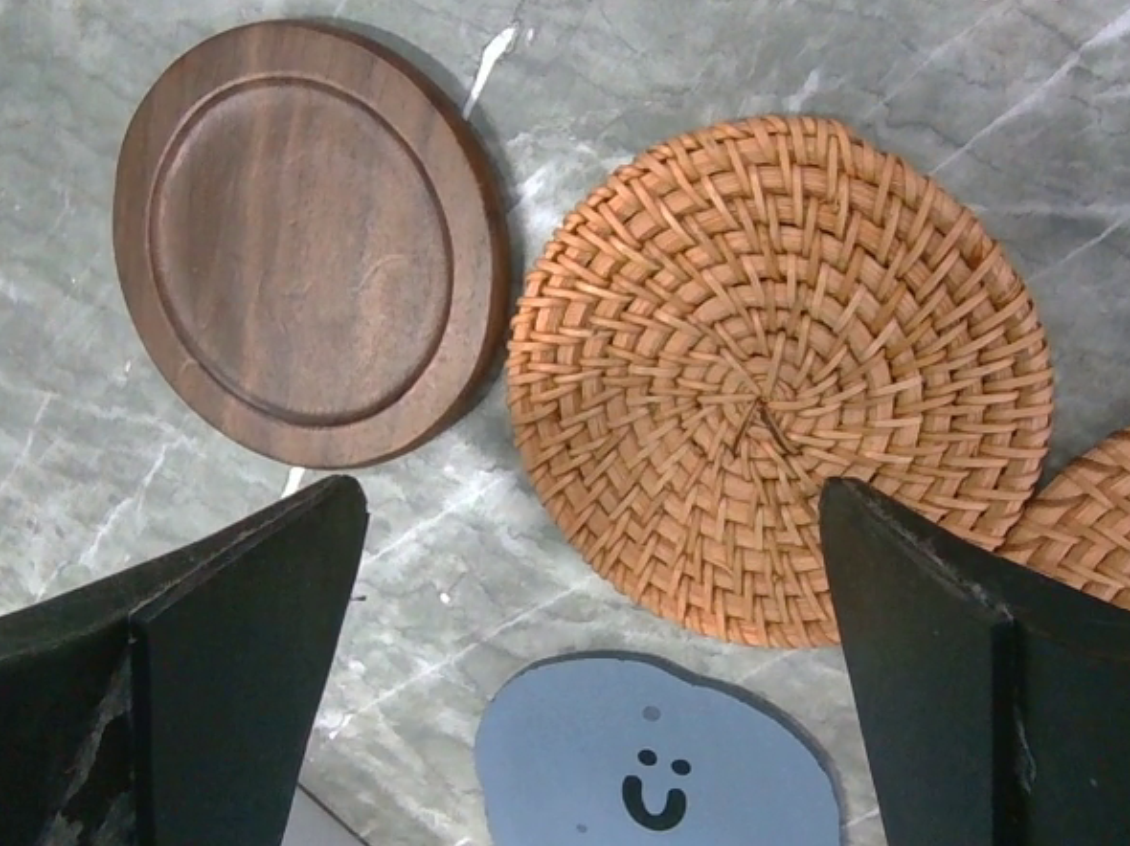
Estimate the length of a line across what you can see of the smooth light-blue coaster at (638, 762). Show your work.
Physical size ≈ 7.7 cm
Edge pixels: (475, 754), (814, 754)
Size in the image = 814 - 475 = 339 px
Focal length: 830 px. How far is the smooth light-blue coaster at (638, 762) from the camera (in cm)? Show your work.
Depth = focal length × physical size / size in the image = 830 × 7.7 / 339 = 18.9 cm
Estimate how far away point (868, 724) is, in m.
0.12
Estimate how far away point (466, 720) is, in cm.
19.4
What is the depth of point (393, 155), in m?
0.16
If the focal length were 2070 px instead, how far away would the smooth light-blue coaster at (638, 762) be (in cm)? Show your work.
Depth = focal length × physical size / size in the image = 2070 × 7.7 / 339 = 47.0 cm
